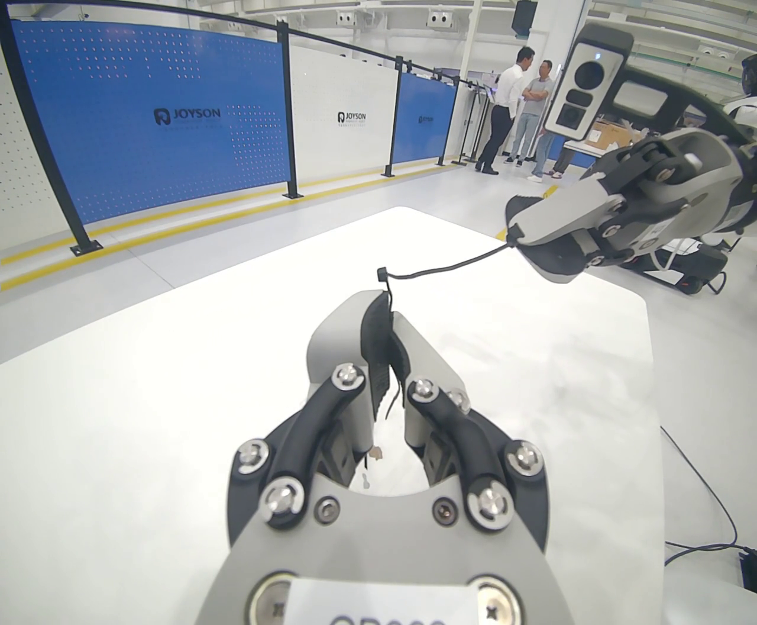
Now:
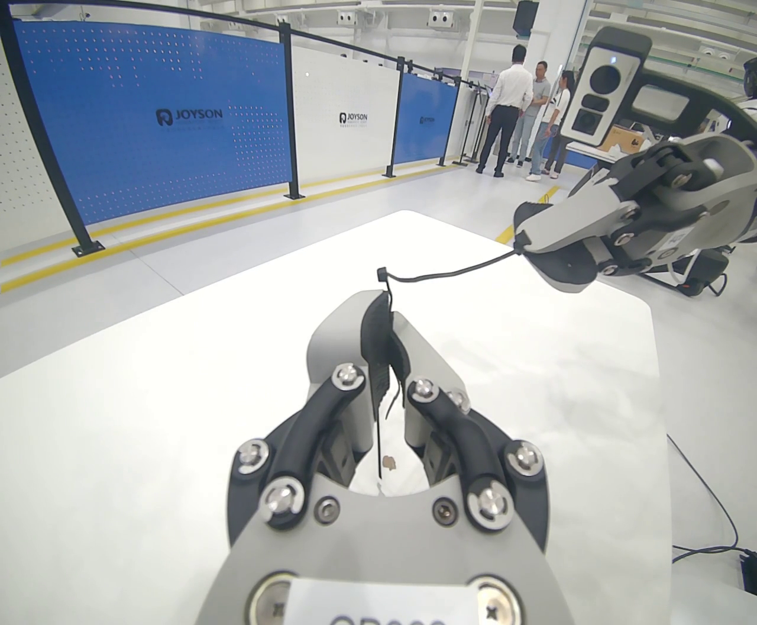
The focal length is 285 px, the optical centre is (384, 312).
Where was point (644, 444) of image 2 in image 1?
[637, 436]
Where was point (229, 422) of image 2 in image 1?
[216, 412]
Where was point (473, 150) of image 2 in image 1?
[472, 150]
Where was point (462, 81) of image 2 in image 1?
[461, 81]
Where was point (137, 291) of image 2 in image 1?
[135, 290]
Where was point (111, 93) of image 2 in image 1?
[109, 92]
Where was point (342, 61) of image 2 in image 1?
[341, 61]
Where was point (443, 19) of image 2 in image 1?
[443, 19]
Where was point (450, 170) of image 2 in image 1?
[449, 169]
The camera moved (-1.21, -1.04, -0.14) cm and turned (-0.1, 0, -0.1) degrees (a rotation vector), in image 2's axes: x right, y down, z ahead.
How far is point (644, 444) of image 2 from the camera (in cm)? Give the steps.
Same point in image 1: (637, 436)
Lens distortion: too large to triangulate
Depth ≈ 29.0 cm
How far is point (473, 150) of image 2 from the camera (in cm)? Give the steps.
Same point in image 1: (472, 150)
Lens distortion: small
Without the rotation = (472, 150) rotated by (0.1, 0, 0.1) degrees = (472, 149)
Parallax in x = 472 - 473 = -1 px, too small to triangulate
Depth ≈ 467.2 cm
